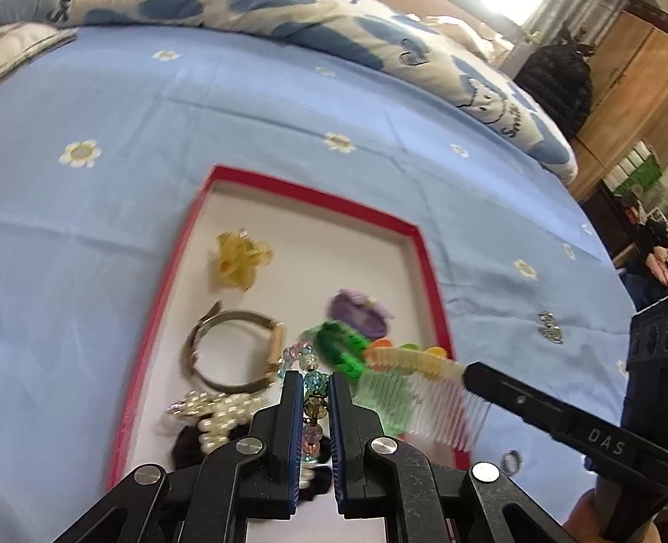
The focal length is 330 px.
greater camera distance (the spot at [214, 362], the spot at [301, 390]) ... The spot at [214, 362]
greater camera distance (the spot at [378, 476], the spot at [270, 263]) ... The spot at [270, 263]
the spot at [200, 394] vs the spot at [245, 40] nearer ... The spot at [200, 394]
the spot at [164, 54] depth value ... 43cm
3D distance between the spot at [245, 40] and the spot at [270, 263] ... 63cm
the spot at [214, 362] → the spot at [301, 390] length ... 11cm
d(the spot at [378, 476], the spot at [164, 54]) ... 64cm
